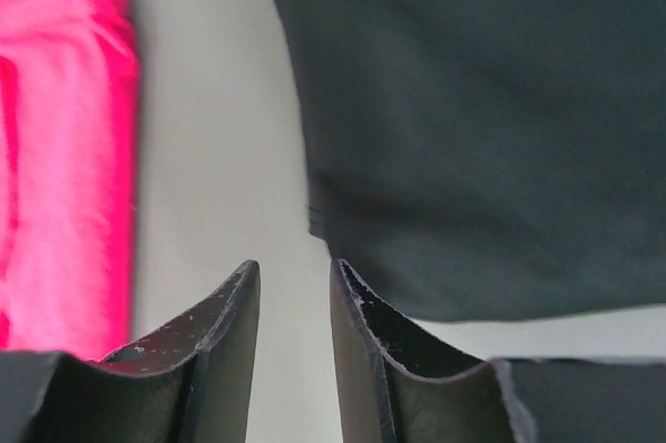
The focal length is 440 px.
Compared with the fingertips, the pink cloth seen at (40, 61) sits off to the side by twelve centimetres left.
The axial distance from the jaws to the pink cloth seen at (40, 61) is ten centimetres.
